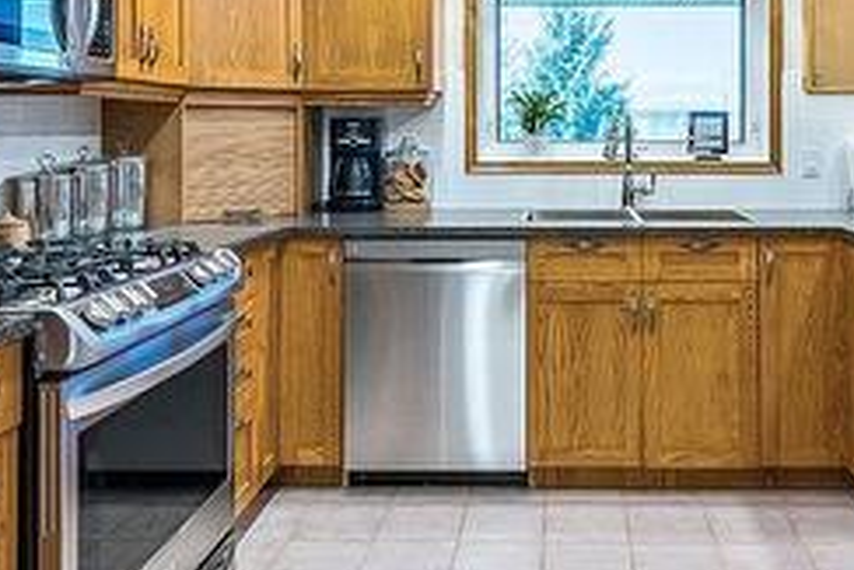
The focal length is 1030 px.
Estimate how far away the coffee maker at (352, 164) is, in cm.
405.1
